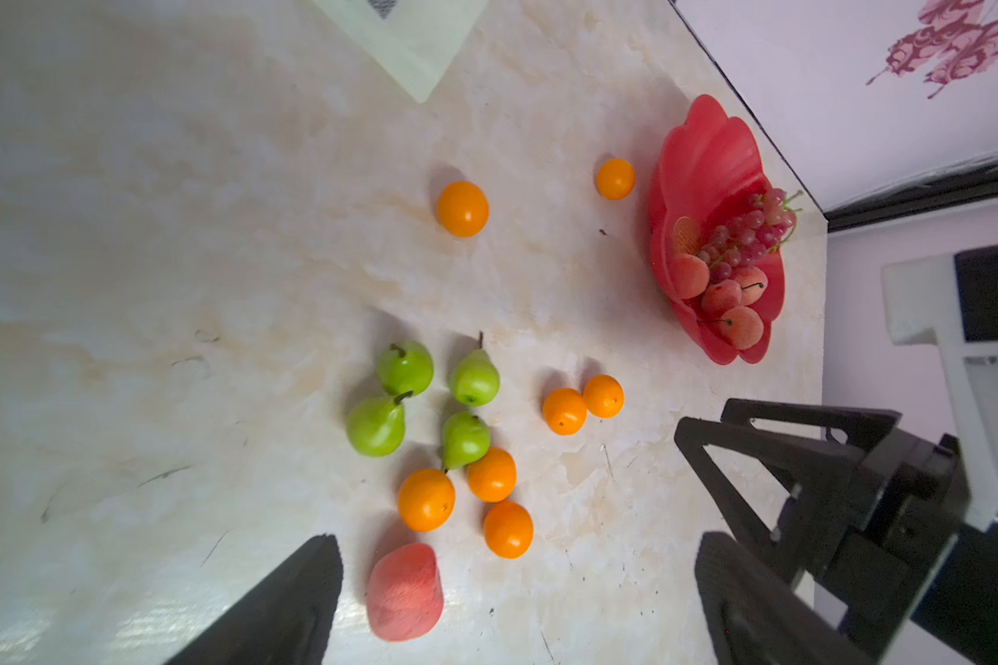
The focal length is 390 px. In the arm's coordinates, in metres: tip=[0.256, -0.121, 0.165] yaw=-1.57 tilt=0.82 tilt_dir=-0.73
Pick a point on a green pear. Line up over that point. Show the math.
Green pear: pixel (374, 423)
Spot straight below the gripper: (348, 458)
Error right in the image ~ 0.006 m
Error up in the image ~ 0.021 m
Image right, in the arm's axes = (cos(yaw), sin(yaw)) = (cos(-1.57), sin(-1.57)) = (0.001, -1.000)
Image up, in the arm's axes = (-sin(yaw), cos(yaw)) = (1.000, 0.001)
Move = error right * image right + error up * image up = 0.006 * (0.001, -1.000) + 0.021 * (1.000, 0.001) = (0.021, -0.006) m
Goal = tip + move = (0.256, -0.121) + (0.021, -0.006) = (0.277, -0.127) m
Distance to move = sqrt(0.021**2 + (-0.006)**2) = 0.022 m
Lined up before the move (within 0.02 m)? 0.022 >= 0.02, so no
